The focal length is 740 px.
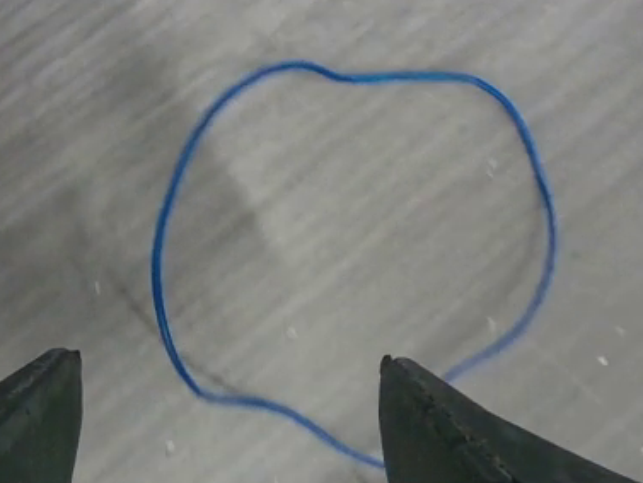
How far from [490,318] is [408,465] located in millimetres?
111

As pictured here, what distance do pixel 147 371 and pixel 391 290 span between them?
0.235ft

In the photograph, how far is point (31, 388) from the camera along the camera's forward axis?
0.381 ft

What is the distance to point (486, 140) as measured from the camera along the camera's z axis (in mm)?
212

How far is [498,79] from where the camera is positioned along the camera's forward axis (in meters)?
0.209

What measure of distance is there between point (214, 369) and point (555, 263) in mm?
112

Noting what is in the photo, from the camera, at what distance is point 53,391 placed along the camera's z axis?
0.123 meters

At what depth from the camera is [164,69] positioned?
16.8cm

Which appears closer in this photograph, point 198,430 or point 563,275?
point 198,430

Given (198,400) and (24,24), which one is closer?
(24,24)

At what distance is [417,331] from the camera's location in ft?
0.716

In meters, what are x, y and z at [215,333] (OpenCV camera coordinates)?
(-0.028, 0.024, 0.190)

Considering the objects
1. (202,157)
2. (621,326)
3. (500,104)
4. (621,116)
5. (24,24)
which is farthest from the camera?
(621,326)

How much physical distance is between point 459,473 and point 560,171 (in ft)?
0.485

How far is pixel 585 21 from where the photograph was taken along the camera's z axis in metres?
0.216

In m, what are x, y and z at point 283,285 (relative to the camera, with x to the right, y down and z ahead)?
(-0.010, 0.012, 0.195)

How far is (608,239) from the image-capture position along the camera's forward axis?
24.1 centimetres

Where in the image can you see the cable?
[161, 244]
